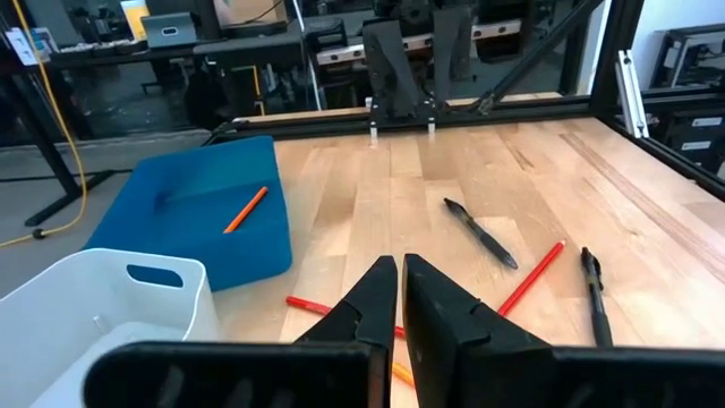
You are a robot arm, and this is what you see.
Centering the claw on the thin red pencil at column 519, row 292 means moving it 123 mm to the right and 124 mm down.
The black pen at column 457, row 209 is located 340 mm from the end effector's fingertips.
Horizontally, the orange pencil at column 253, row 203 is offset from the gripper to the left.
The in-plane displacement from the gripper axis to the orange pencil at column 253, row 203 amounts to 161 mm to the left and 106 mm down.
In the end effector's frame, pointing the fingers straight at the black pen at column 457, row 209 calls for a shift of 97 mm to the right and 94 mm down.
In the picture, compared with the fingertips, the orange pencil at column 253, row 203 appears higher.
